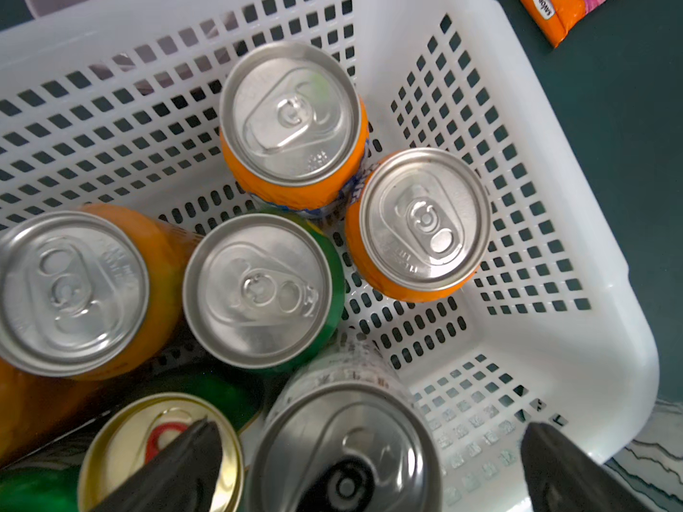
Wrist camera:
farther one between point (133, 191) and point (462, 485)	Point (133, 191)
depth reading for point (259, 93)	12.9 cm
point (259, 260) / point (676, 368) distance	33.8 cm
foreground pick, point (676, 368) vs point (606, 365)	Point (606, 365)
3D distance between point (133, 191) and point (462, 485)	25.0 cm
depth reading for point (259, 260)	12.7 cm
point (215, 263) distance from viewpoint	12.7 cm
